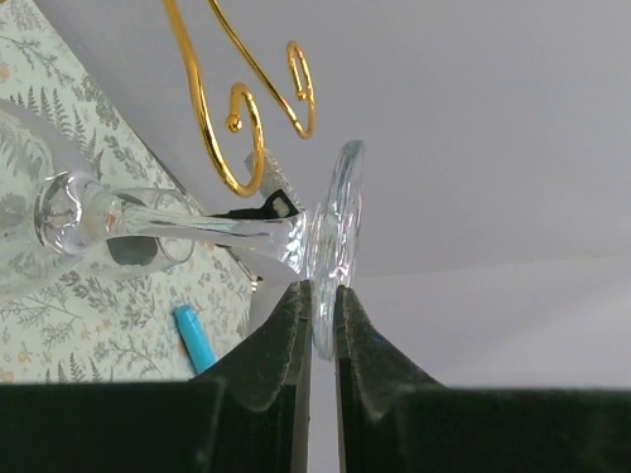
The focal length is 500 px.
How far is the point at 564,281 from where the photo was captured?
989 millimetres

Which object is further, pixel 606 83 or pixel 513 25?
pixel 606 83

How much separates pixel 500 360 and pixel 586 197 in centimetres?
33.9

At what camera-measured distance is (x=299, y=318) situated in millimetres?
114

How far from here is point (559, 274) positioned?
1.001 meters

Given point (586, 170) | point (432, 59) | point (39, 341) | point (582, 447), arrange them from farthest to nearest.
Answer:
1. point (586, 170)
2. point (432, 59)
3. point (39, 341)
4. point (582, 447)

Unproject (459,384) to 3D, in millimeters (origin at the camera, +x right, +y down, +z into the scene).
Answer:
(275, 281, 933)

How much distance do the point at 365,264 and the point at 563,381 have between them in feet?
1.461

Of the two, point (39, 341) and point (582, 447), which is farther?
point (39, 341)

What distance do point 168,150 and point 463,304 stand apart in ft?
2.147

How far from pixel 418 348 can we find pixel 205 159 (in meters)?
0.560

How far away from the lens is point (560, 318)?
94.6 cm

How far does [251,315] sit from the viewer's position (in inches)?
44.42

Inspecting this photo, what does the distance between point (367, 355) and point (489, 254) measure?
0.994 meters

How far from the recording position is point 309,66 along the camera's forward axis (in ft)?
2.148

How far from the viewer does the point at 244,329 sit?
1.030 metres

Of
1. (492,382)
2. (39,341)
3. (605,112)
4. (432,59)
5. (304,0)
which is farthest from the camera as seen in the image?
(492,382)

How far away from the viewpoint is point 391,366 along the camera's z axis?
0.279ft

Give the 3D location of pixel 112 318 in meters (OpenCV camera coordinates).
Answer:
(-0.253, 0.103, 0.624)

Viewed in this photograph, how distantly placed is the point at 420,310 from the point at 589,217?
0.375 metres

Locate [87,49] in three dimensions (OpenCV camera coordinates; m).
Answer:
(-0.286, -0.235, 0.624)

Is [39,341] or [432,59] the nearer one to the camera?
[39,341]

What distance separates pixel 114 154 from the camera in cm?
66.9
